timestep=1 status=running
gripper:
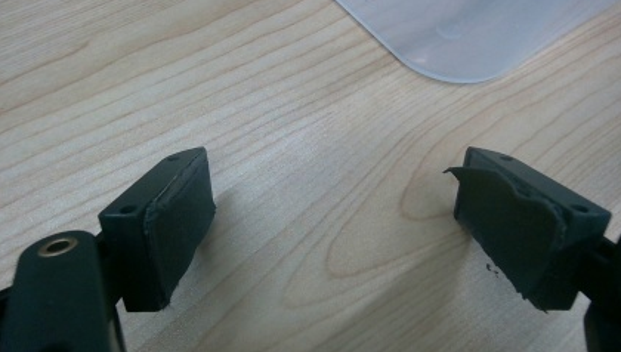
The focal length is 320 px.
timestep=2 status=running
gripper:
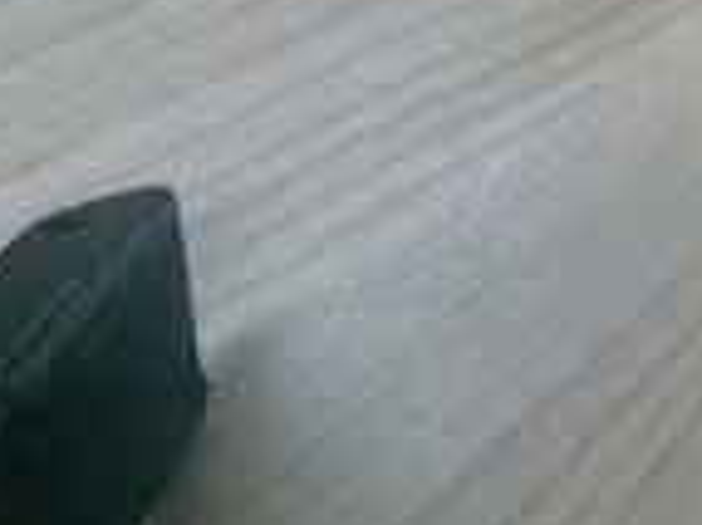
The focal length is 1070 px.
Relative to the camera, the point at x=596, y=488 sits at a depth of 9.8 cm.
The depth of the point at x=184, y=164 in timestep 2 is 11.9 cm.
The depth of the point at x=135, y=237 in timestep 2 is 8.7 cm.
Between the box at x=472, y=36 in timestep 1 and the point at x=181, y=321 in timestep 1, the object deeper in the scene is the box at x=472, y=36 in timestep 1.
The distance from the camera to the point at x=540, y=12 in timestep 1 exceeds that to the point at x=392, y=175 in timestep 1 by 3.1 cm.
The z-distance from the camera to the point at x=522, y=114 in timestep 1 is 12.1 cm.
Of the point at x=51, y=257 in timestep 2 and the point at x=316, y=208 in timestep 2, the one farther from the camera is the point at x=316, y=208 in timestep 2.
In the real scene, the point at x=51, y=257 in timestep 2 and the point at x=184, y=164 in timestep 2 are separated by 3.5 cm, point to point.
